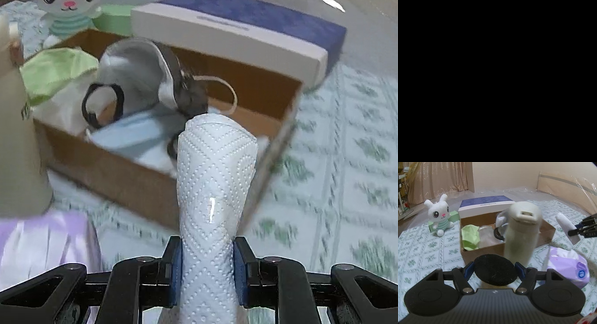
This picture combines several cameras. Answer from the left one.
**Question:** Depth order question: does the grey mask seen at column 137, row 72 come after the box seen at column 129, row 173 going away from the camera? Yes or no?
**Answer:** yes

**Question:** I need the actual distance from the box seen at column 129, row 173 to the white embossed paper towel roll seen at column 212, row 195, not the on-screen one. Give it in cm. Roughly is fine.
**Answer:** 13

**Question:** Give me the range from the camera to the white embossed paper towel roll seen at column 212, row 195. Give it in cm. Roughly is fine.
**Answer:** 14

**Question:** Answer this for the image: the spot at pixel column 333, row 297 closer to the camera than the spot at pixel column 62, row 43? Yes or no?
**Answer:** yes

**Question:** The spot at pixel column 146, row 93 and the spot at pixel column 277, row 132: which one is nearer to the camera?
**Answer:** spot at pixel column 277, row 132

